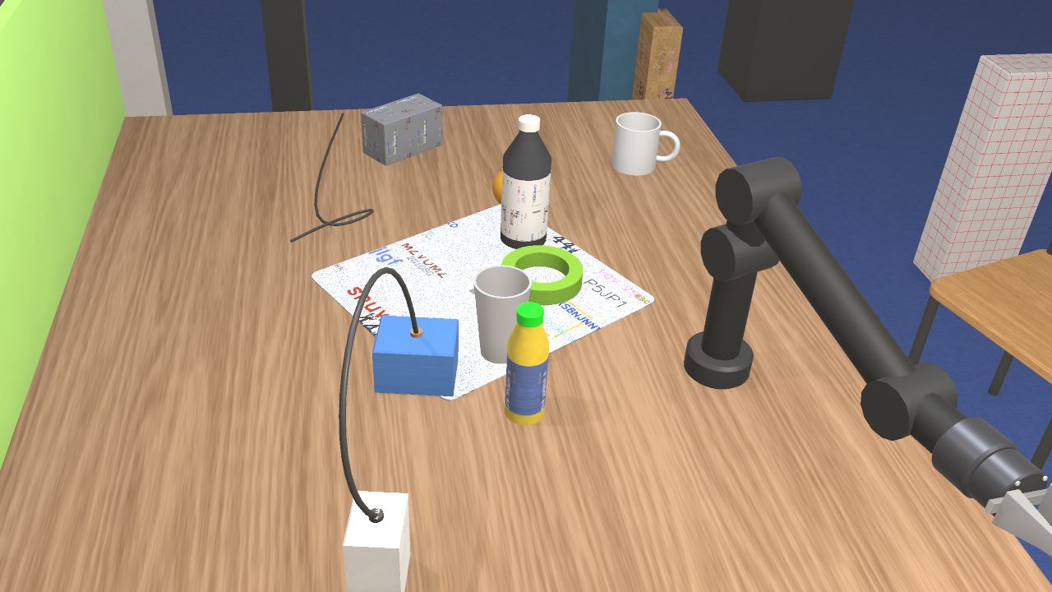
Operator: how big is the bottle located at column 525, row 187 lengthwise
Robot: It comes to about 0.20 meters.
Operator: How long is it, the box located at column 402, row 128?
Robot: I'd put the box located at column 402, row 128 at 0.14 meters.
Operator: What's the bottle located at column 525, row 187's width?
Robot: Around 0.07 meters across.
Operator: Estimate the box located at column 402, row 128's real width, not how big it looks in the image.
Robot: About 0.10 meters.
Operator: Could you figure out which of the cup located at column 499, row 308 and the mug located at column 639, row 144 is farther away?
Robot: I think the mug.
